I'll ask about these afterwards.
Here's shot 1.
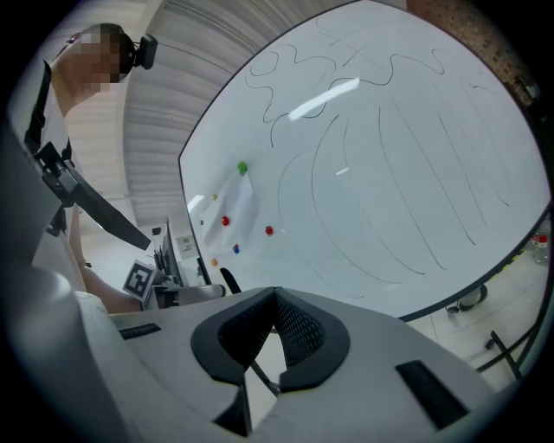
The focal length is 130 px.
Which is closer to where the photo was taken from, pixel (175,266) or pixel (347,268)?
pixel (347,268)
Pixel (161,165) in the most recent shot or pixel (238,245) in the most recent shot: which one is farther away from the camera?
pixel (161,165) in the most recent shot
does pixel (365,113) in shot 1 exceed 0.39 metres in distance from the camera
no
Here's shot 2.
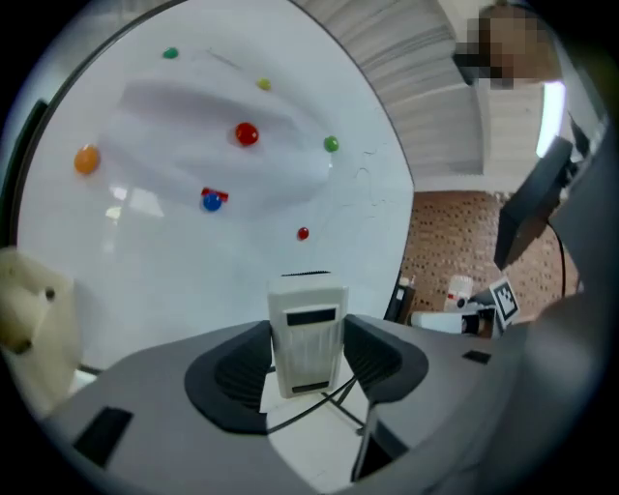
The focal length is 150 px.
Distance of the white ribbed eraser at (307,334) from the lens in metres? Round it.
around 0.10 metres
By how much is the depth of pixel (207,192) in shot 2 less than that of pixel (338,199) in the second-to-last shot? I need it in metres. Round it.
0.08 metres
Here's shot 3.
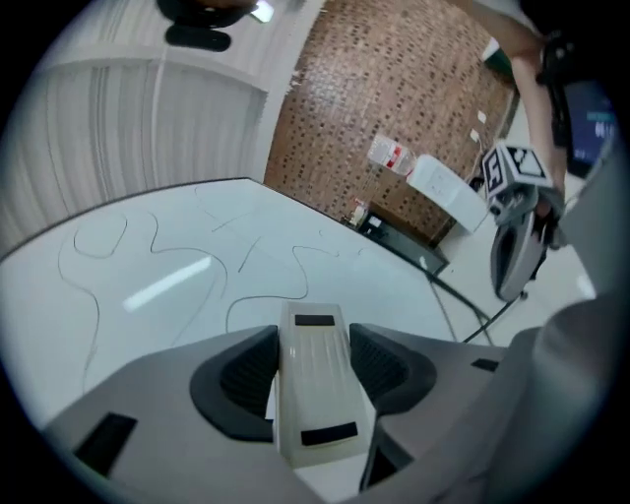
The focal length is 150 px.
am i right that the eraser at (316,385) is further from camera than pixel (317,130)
no
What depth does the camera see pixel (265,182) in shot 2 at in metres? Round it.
around 0.18 metres
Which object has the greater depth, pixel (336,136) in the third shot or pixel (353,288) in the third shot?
pixel (336,136) in the third shot
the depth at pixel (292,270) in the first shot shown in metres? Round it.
around 0.29 metres
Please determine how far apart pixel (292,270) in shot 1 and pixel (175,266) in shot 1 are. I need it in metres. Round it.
around 1.37 metres
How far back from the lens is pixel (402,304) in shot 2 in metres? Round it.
around 1.44 metres
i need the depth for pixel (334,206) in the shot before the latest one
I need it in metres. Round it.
around 0.29 metres
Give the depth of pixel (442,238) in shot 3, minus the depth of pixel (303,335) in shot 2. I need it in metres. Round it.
1.48 metres
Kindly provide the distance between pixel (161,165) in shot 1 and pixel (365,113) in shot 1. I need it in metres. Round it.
around 2.79 metres
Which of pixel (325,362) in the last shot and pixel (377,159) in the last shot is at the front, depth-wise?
pixel (325,362) in the last shot
